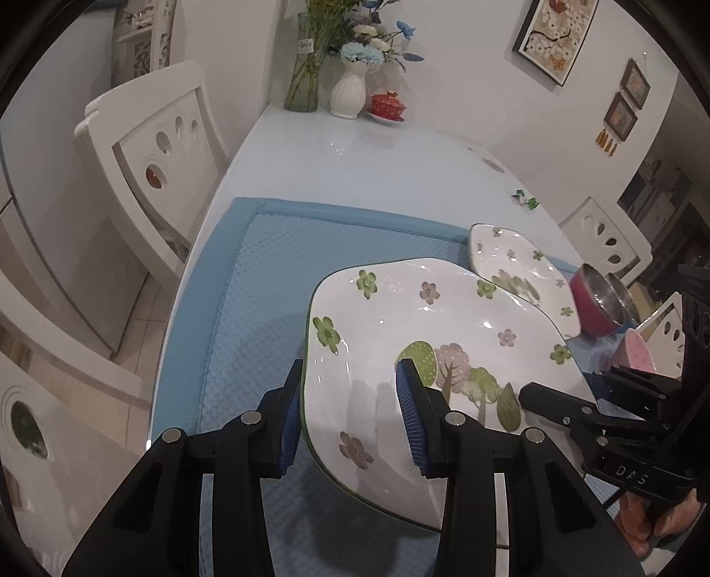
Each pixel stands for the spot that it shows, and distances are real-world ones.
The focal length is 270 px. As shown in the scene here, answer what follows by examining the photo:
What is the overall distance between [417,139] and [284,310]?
2.030 ft

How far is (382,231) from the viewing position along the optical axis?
0.970ft

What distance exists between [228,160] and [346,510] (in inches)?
23.04

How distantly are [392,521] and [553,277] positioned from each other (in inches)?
14.21

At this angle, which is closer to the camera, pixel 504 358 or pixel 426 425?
pixel 426 425

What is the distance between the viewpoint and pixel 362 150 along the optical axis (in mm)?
461

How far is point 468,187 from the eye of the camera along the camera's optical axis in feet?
1.57

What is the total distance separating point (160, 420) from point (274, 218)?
216mm

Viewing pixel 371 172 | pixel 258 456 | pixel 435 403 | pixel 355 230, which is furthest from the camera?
pixel 371 172

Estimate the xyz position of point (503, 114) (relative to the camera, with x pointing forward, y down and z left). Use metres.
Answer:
(0.658, -0.619, -0.511)

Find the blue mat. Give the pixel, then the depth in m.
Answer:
[249,284], 0.214 m

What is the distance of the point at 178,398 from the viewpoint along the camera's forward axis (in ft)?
0.48

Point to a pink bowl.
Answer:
(635, 351)

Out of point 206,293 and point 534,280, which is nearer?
point 206,293

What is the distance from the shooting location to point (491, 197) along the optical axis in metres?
0.49

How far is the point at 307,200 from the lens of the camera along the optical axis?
0.32 meters

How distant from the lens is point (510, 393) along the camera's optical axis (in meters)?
0.15

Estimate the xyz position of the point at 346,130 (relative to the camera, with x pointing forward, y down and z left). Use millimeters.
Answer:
(523, -371, 12)

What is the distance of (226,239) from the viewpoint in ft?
0.78
